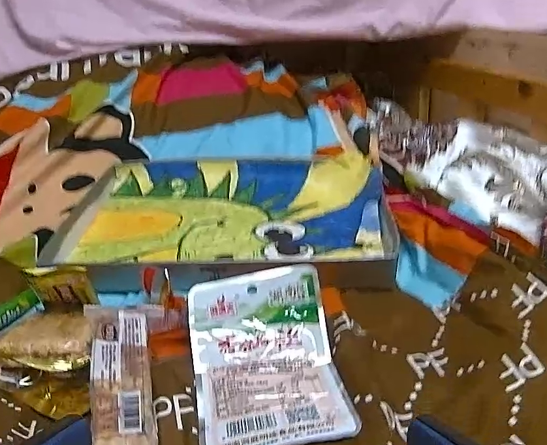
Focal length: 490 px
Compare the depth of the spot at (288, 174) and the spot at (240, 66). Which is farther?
The spot at (240, 66).
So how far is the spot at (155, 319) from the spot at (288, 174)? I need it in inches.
12.4 inches.
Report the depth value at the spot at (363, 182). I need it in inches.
23.4 inches.
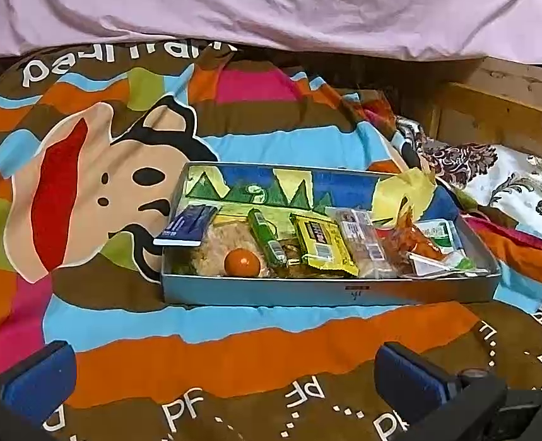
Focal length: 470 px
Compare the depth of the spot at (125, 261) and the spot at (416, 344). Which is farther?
The spot at (125, 261).
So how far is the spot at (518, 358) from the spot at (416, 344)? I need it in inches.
3.8 inches.
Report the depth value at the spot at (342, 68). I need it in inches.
36.3 inches.
